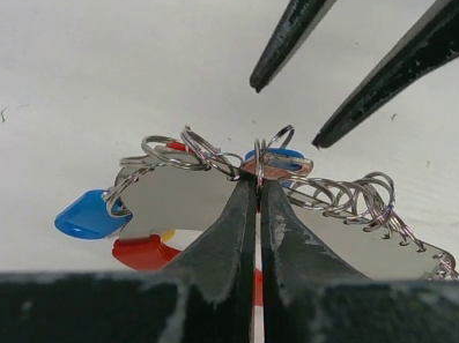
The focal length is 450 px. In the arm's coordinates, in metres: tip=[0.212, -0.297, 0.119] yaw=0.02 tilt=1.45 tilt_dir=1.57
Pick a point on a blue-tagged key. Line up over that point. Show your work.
Blue-tagged key: pixel (86, 218)
Spot straight below the gripper: (241, 275)
Gap right in the picture: about -0.065 m
Gap up in the picture: about 0.003 m
Picture right, in the arm's axes = (cos(yaw), sin(yaw)) = (cos(0.02), sin(0.02)) = (1.000, 0.020)
Picture up, in the arm's axes = (-sin(yaw), cos(yaw)) = (-0.020, 1.000)
Move = gap right * picture right + gap up * picture up = -0.065 * (1.000, 0.020) + 0.003 * (-0.020, 1.000) = (-0.065, 0.002) m
New position = tip + move = (0.212, -0.297) + (-0.065, 0.002) = (0.147, -0.295) m
Distance to move = sqrt((-0.065)^2 + 0.002^2) = 0.065 m
Lined up before moving (within 0.02 m)? 0.065 >= 0.02, so no
